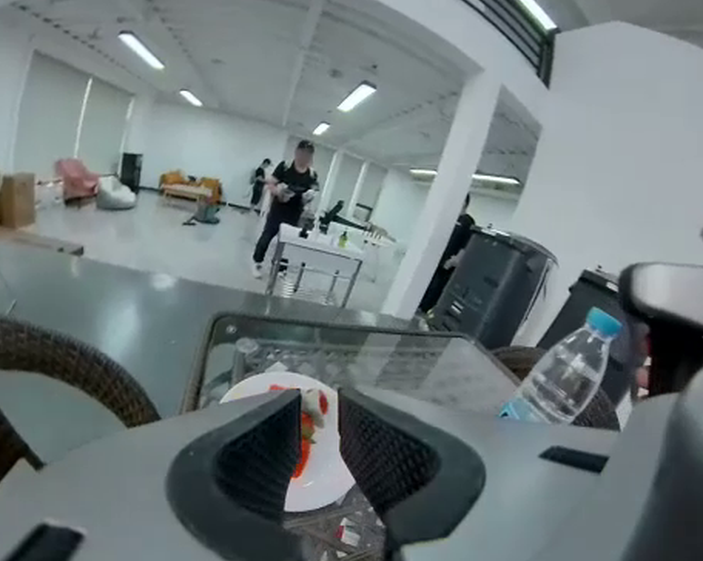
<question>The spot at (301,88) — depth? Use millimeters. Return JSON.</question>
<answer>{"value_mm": 3076}</answer>
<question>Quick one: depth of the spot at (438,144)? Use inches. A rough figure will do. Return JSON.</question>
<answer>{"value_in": 156}</answer>
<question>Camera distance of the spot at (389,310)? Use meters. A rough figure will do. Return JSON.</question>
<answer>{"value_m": 2.14}</answer>
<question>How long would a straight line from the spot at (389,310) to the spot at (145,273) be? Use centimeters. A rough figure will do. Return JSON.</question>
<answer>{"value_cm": 203}</answer>
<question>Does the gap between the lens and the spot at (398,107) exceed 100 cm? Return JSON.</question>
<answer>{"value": true}</answer>
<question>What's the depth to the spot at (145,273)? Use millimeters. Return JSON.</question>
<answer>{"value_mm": 1295}</answer>
